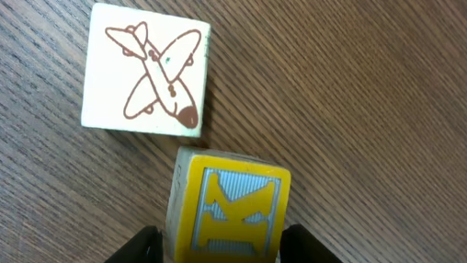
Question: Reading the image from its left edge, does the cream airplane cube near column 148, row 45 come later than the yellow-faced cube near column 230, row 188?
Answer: No.

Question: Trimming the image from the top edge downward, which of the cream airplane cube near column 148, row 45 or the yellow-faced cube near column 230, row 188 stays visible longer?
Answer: The yellow-faced cube.

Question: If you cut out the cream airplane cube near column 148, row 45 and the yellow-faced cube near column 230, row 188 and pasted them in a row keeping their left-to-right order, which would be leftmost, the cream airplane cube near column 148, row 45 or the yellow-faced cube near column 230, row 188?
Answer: The cream airplane cube.

